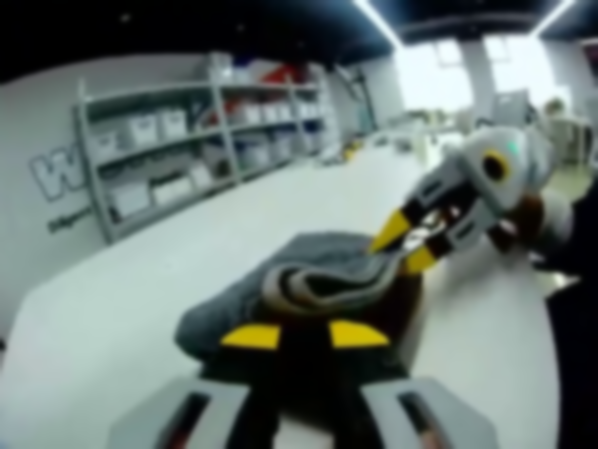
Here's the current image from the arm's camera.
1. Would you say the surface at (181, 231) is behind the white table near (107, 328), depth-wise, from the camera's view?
Yes
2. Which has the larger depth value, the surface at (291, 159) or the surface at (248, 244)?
My answer is the surface at (291, 159).
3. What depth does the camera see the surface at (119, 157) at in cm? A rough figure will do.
Around 161 cm.
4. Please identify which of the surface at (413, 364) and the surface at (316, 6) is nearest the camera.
The surface at (413, 364), it seems.
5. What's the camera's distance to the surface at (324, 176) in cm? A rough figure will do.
The surface at (324, 176) sits about 100 cm away.
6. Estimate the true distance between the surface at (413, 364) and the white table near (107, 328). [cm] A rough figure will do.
It's about 39 cm.
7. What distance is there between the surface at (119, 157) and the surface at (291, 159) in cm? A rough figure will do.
I get 242 cm.
